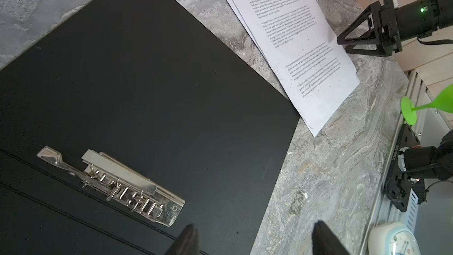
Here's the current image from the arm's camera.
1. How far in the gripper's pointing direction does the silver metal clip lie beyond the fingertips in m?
0.100
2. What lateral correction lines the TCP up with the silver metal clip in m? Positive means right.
-0.145
